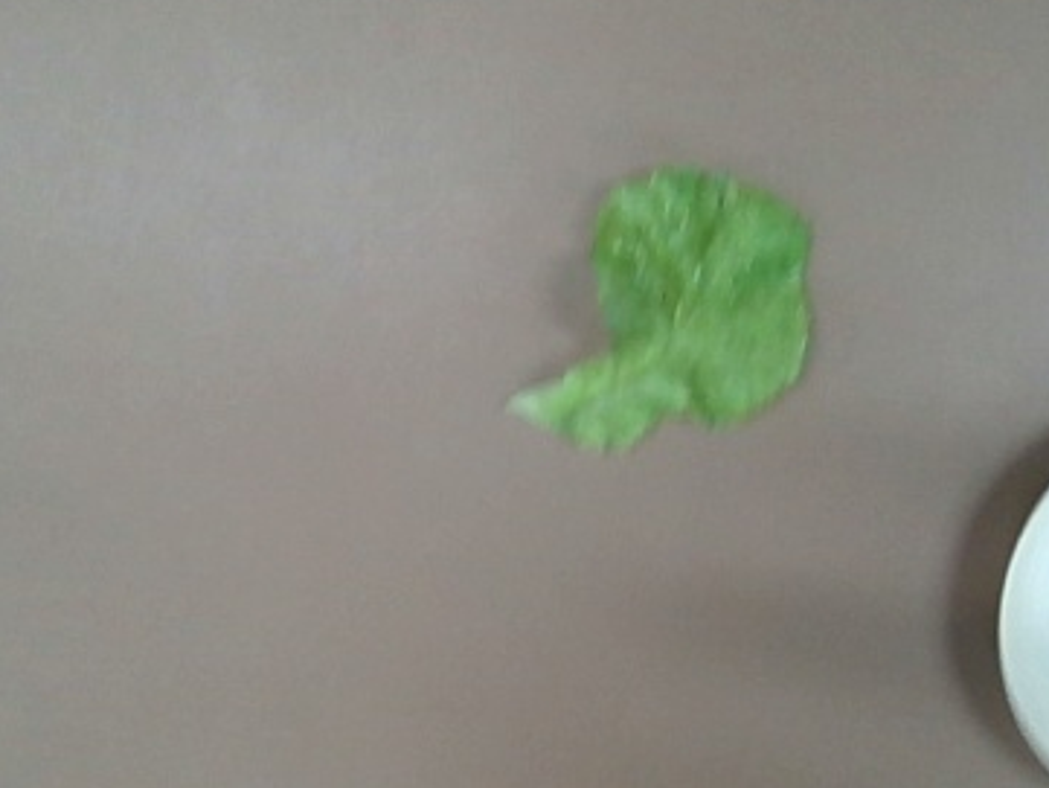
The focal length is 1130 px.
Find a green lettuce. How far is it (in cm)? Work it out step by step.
Position in the image: (701, 257)
Endpoints: (627, 445), (750, 188)
Apparent span = sqrt((750 - 627)^2 + (445 - 188)^2) = 285 px
Physical span ≈ 14.3 cm
Distance from the camera = focal length * physical span / apparent span = 1130 * 14.3 / 285 = 56.7 cm
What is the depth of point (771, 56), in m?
0.556
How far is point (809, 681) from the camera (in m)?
0.606
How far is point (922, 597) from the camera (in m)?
0.595
